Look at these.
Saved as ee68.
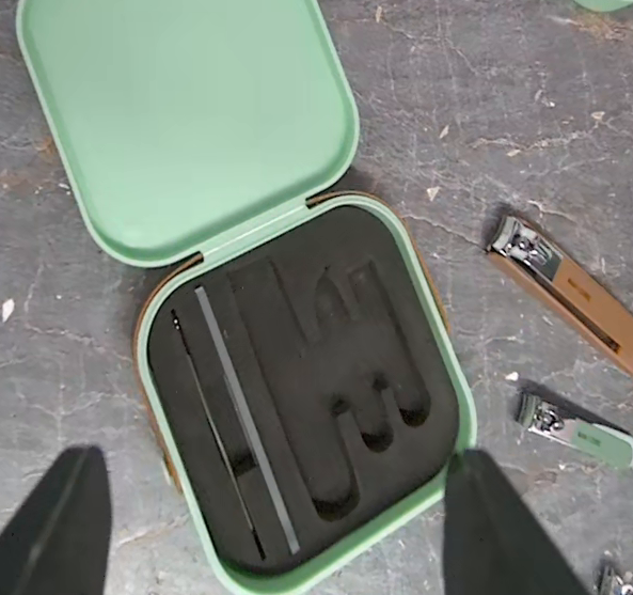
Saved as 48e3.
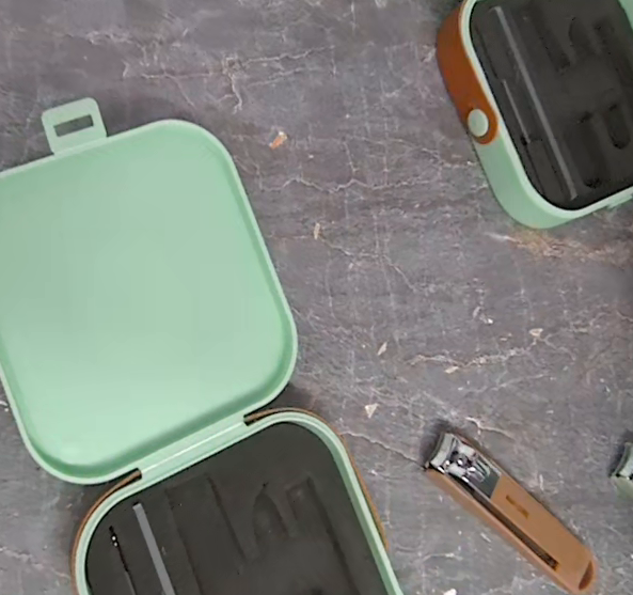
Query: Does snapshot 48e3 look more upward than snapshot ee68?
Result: Yes.
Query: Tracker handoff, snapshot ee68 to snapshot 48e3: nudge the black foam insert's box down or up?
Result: Down.
